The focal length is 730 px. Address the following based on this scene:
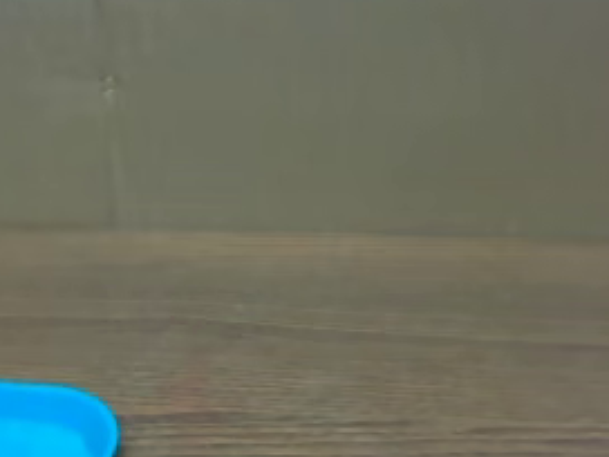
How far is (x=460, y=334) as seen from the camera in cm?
48.3

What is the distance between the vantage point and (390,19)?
0.564 m

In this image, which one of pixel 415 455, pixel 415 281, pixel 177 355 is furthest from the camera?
pixel 415 281

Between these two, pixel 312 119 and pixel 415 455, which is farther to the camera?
pixel 312 119

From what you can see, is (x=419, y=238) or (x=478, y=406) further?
(x=419, y=238)

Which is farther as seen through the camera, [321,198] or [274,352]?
[321,198]

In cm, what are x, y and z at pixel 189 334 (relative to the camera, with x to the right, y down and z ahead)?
(-7.7, 7.1, 47.6)

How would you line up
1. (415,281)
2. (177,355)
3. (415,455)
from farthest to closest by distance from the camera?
(415,281)
(177,355)
(415,455)

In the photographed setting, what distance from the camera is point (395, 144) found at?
60.2 centimetres

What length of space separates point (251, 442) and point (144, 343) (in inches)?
4.70

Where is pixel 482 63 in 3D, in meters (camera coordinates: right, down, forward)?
(0.134, -0.125, 0.575)

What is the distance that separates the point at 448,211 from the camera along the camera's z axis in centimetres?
62.3

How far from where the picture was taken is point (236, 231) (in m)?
0.628

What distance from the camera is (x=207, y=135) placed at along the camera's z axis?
23.73 inches

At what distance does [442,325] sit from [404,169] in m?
0.162

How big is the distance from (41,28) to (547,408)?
0.461 meters

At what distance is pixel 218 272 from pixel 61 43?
0.736 feet

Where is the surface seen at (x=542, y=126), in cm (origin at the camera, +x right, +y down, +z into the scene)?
(18.5, -7.9, 59.3)

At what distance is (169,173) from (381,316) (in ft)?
0.756

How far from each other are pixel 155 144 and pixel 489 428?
355 millimetres

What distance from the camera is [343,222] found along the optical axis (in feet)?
2.067

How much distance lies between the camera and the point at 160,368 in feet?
1.441

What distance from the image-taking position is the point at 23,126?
602 millimetres
